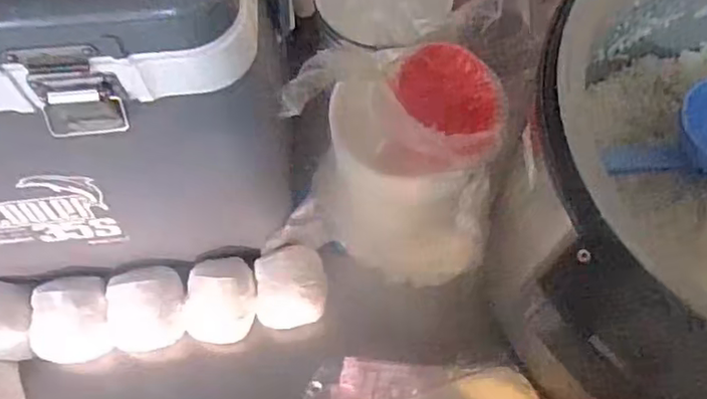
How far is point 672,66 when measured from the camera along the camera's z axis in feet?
1.845

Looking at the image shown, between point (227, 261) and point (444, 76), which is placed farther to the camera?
point (227, 261)

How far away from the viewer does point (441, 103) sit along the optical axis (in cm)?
50.2

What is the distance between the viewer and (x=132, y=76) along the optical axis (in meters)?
0.384

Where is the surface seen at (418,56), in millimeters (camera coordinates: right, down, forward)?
(52, -110, 500)

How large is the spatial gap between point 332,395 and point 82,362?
0.255 metres

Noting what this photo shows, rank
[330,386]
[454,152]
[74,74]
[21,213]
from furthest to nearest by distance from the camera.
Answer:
[330,386], [21,213], [454,152], [74,74]

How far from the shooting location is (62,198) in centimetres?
52.3

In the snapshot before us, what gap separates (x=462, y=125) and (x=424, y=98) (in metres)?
0.037

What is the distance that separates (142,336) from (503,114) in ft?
1.362

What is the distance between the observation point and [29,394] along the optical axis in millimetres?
645

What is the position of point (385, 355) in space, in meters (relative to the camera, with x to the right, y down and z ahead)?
(0.036, 0.170, 0.684)

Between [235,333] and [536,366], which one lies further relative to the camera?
[235,333]

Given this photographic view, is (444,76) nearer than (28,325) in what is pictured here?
Yes

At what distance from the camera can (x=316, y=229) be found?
2.018 ft

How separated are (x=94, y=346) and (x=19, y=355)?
64 mm

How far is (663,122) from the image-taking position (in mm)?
556

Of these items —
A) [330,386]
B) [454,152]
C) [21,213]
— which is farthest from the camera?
[330,386]

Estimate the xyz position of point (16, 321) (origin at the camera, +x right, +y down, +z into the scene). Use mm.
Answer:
(-314, 115, 619)

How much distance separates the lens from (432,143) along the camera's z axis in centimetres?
46.6

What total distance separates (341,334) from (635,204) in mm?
326

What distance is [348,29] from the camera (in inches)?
22.74

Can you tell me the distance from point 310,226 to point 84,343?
0.254m
